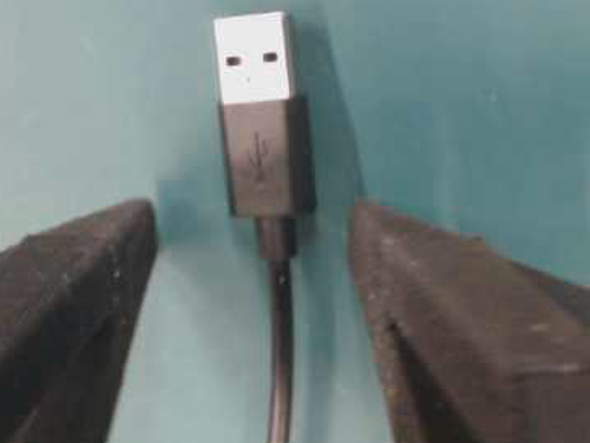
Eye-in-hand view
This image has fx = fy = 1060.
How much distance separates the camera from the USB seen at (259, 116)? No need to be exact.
6 in
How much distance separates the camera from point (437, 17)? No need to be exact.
6 in
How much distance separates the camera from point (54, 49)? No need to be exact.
6 in
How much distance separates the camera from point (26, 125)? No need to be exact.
6 in
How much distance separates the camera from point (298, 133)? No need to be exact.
6 in
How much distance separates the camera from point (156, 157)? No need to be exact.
6 in
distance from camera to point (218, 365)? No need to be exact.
6 in
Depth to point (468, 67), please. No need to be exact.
6 in
